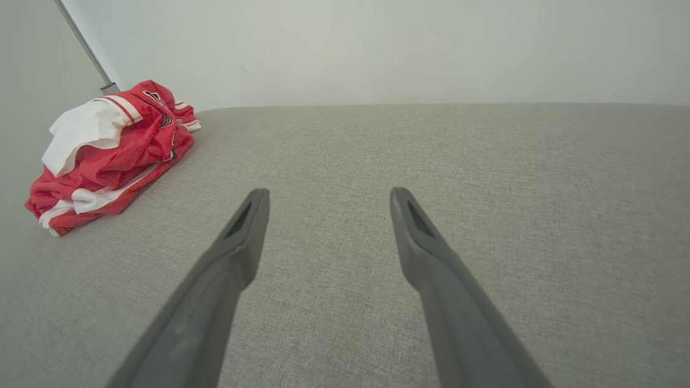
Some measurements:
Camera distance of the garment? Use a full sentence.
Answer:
Along the camera's viewing axis, the garment is 34 centimetres out.
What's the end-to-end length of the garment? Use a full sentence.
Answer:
The true length of the garment, not its pixel size, is 22 centimetres.
